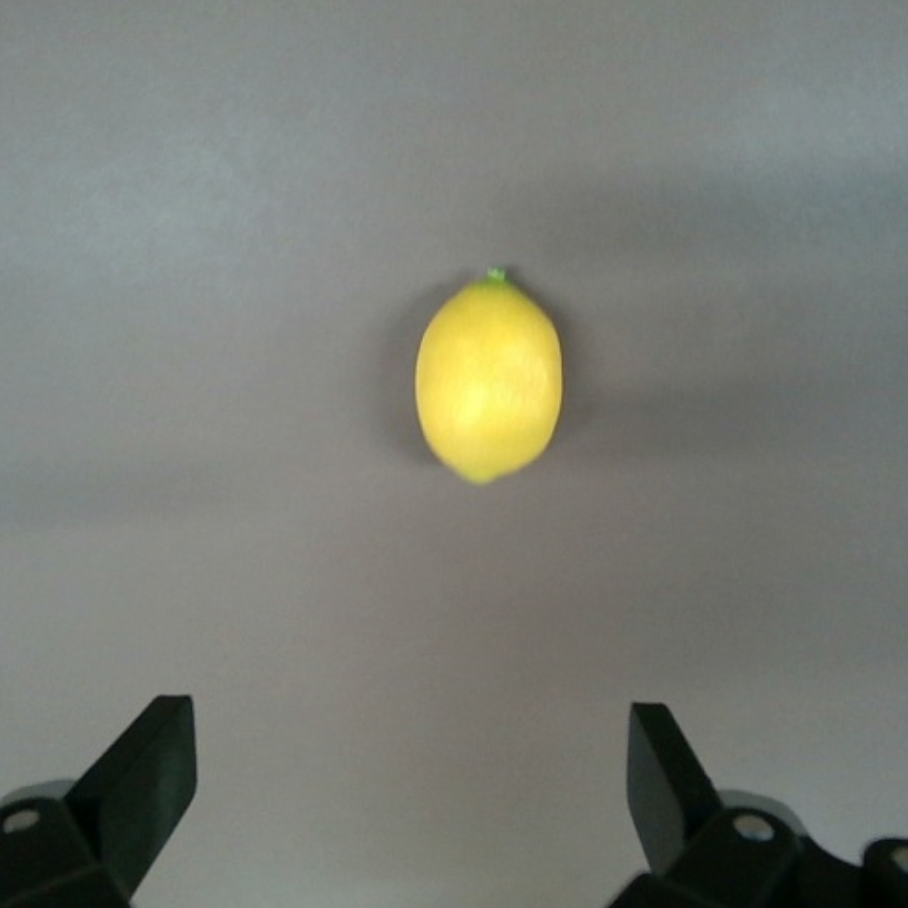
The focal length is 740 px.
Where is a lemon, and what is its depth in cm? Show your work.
Pixel: (488, 366)
Edges: (429, 442), (548, 322)
Apparent size = √((548 − 429)² + (442 − 322)²) = 169 px
Real size ≈ 7.3 cm
Distance = focal length × real size / apparent size = 740 × 7.3 / 169 = 32.0 cm
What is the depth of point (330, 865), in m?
0.453
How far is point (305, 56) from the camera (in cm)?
31.7
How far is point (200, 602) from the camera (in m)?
0.396
